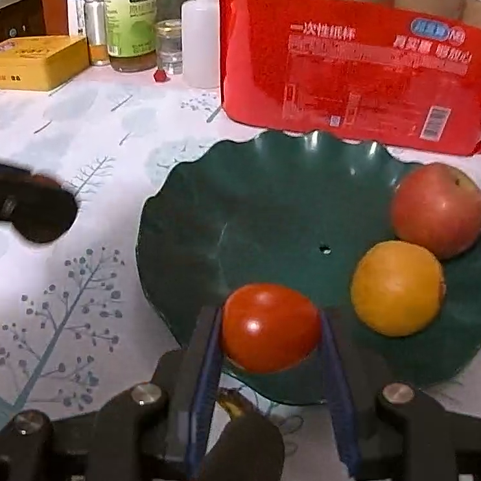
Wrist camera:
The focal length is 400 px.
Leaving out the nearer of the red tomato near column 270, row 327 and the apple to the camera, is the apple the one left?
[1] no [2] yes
[2]
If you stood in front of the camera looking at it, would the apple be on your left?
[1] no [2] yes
[2]
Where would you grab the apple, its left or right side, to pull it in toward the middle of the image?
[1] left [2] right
[1]
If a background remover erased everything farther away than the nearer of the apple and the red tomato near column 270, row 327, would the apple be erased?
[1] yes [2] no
[1]
